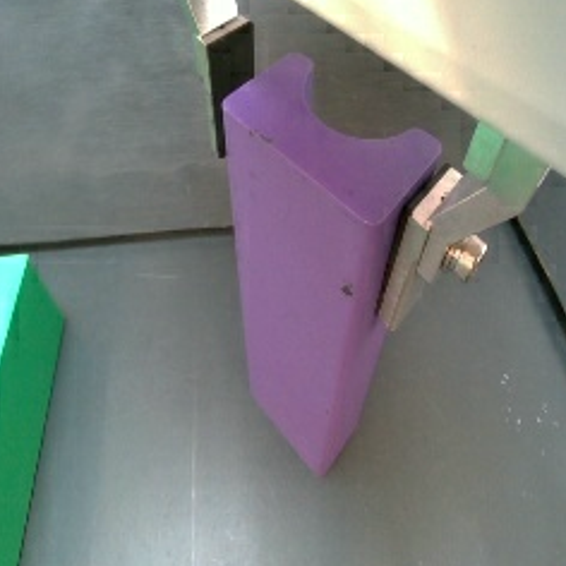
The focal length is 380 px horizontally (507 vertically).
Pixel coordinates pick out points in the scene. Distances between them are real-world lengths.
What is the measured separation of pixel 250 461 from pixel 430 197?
0.511ft

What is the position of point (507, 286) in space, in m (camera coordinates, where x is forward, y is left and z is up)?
(0.273, -0.164, -0.002)

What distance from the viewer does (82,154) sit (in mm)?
274

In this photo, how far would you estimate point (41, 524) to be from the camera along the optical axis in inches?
7.72

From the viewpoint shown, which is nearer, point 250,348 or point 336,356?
point 336,356

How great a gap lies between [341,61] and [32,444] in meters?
0.26

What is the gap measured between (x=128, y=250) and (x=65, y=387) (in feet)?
0.29

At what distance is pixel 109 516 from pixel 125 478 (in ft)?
0.05

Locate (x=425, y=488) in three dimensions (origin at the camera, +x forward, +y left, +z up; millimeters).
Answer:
(206, -79, -85)

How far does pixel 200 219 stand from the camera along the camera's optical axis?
0.948 feet

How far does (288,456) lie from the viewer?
0.21 meters

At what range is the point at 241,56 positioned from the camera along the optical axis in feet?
0.46

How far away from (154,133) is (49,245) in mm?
105

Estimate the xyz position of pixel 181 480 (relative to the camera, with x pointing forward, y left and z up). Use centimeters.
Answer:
(20.7, 5.7, -8.3)

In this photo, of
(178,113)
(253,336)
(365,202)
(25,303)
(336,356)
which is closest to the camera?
(365,202)

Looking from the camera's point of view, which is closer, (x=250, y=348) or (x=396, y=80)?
(x=250, y=348)

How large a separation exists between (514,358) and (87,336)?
28.4 centimetres

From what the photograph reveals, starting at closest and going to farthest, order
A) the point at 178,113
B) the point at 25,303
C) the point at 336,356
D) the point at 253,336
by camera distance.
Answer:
1. the point at 336,356
2. the point at 253,336
3. the point at 25,303
4. the point at 178,113

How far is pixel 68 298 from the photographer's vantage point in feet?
0.87

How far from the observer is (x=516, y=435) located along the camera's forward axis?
0.724 ft

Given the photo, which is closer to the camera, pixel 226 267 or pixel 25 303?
pixel 25 303

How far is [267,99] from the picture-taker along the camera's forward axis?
0.13m

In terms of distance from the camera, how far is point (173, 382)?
0.24 metres
